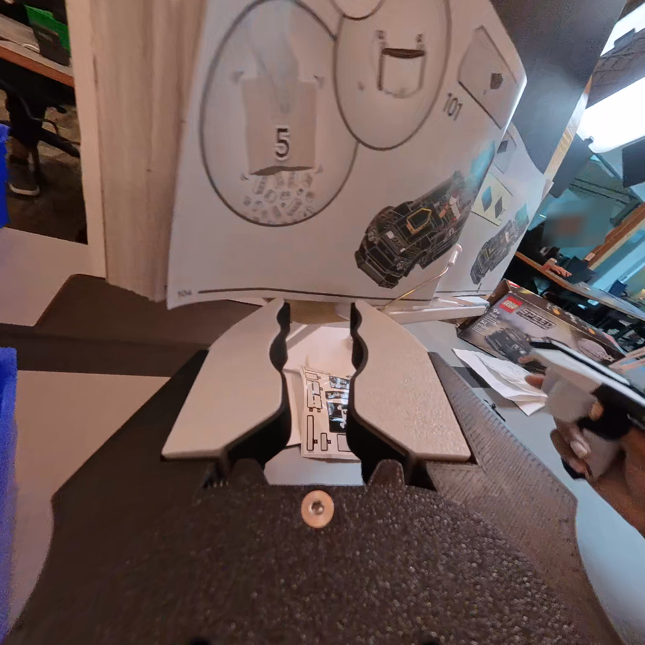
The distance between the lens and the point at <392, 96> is 98mm.
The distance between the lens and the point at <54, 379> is 214mm.
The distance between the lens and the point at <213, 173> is 77mm.
